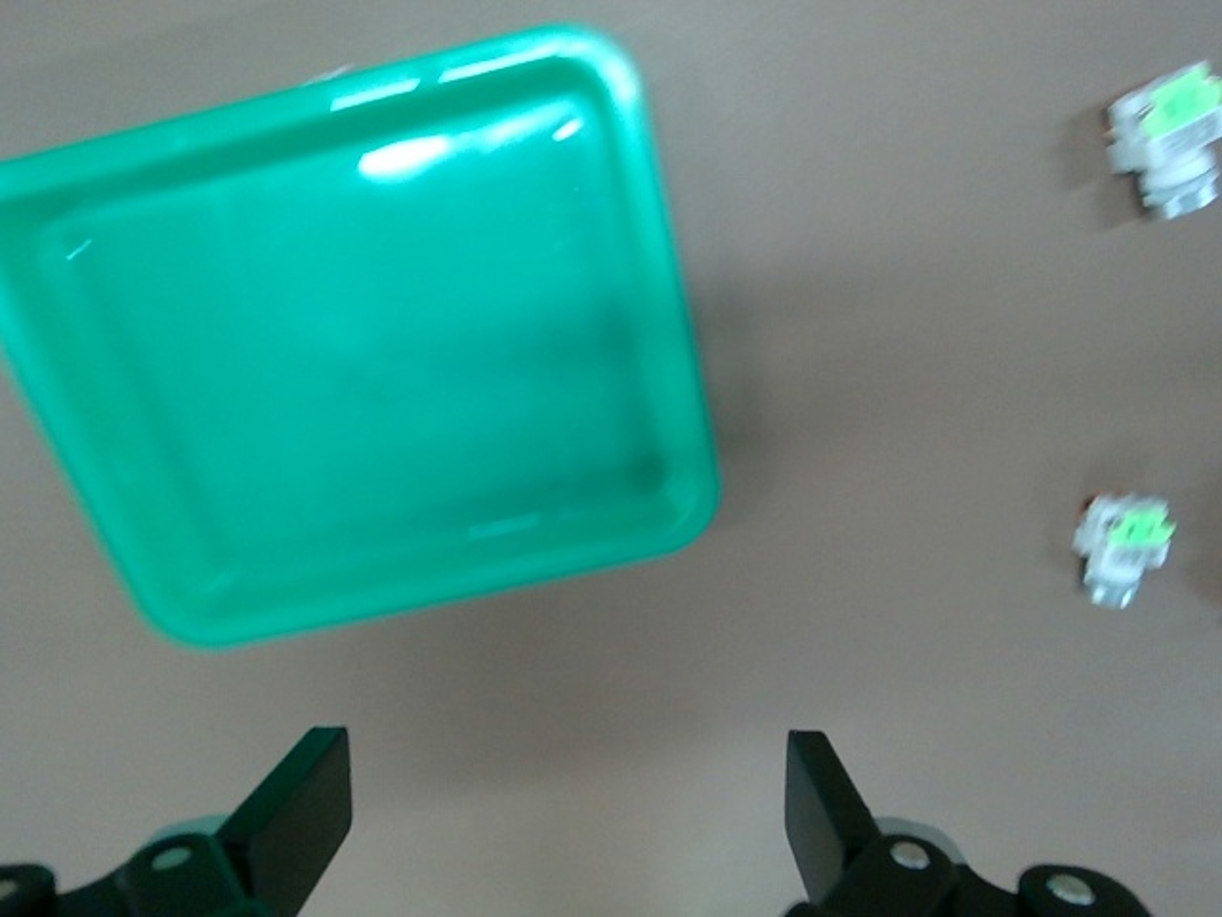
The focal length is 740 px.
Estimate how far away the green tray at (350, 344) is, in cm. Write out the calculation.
Physical span ≈ 32.9 cm
Edge pixels: (40, 416), (678, 274)
Span in pixels = √((678 − 40)² + (416 − 274)²) = 654 px
Depth = focal length × physical span / span in pixels = 740 × 32.9 / 654 = 37.2 cm
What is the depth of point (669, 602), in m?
0.466
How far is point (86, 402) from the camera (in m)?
0.383
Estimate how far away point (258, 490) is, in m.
0.426
